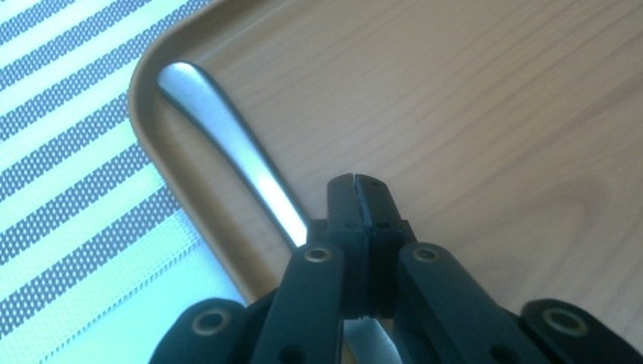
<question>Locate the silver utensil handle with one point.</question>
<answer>x=228, y=137</answer>
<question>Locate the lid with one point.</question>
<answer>Not in view.</answer>
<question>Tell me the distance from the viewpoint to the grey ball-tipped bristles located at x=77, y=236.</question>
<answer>No grey ball-tipped bristles visible.</answer>
